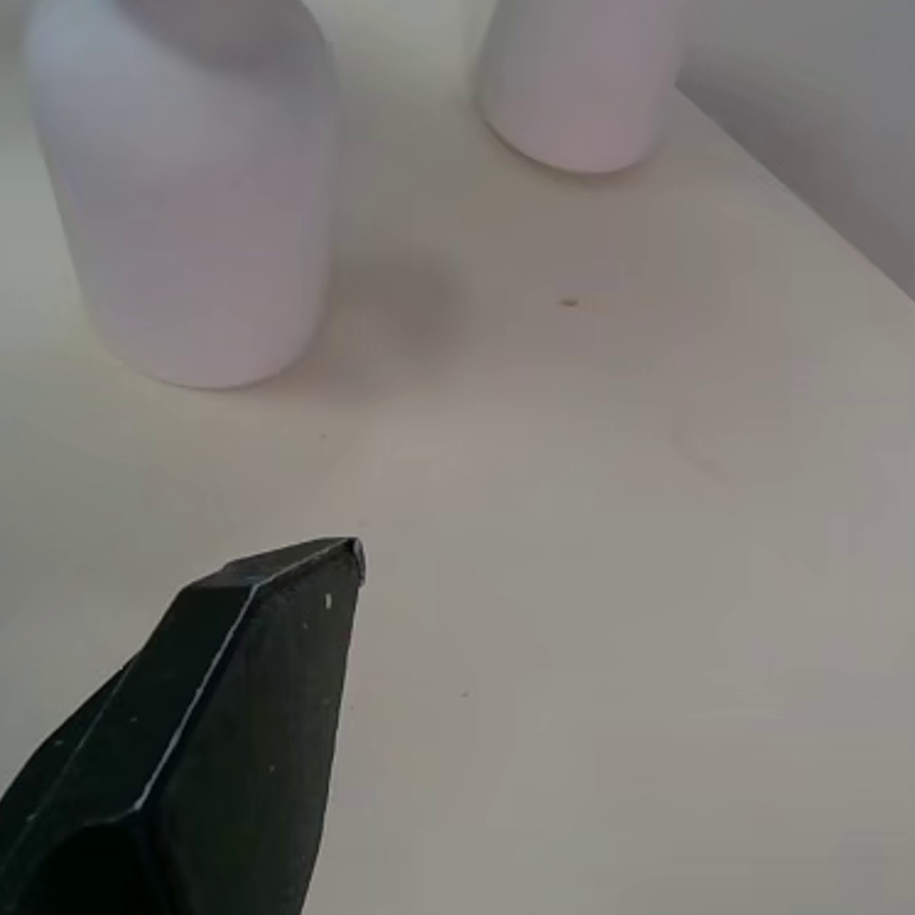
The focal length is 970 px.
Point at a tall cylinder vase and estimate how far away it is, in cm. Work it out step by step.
Location: (182, 87)
Edge pixels: (40, 136), (332, 136)
Apparent span = 332 - 40 = 292 px
Actual span ≈ 7.1 cm
Distance = focal length * actual span / apparent span = 970 * 7.1 / 292 = 23.6 cm
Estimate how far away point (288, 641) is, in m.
0.082
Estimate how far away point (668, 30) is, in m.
0.361
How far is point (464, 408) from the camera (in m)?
0.355
